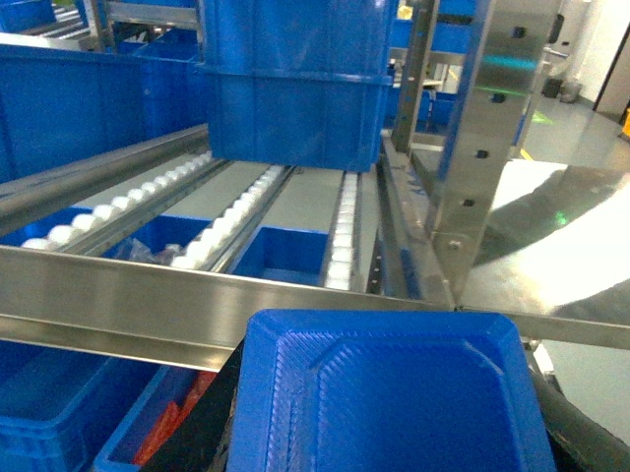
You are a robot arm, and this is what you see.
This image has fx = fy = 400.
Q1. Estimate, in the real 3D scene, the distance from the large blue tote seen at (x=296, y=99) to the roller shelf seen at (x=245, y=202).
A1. 26 centimeters

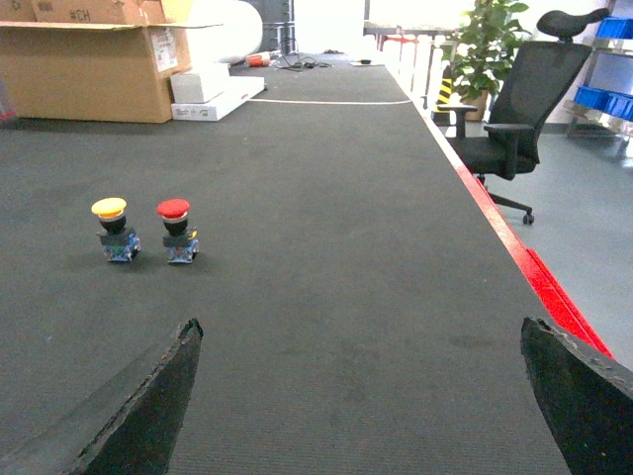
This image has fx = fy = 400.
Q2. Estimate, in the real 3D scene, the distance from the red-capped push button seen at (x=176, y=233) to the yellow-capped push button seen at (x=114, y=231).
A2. 8 centimeters

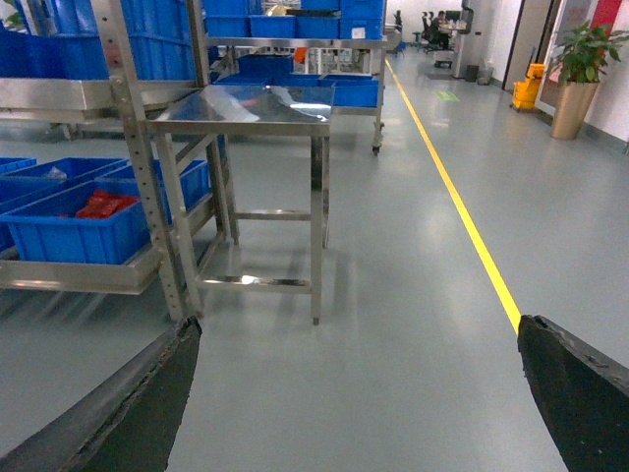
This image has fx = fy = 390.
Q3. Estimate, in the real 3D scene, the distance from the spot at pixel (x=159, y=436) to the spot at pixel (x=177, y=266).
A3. 147 centimeters

